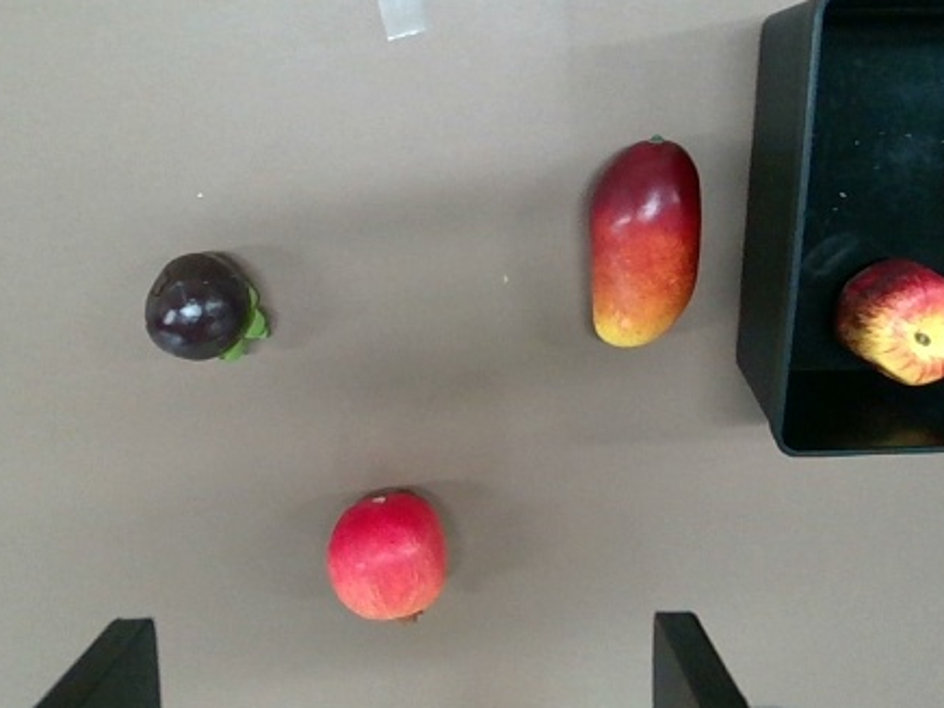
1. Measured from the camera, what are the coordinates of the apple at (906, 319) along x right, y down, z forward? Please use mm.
(245, 1, 462)
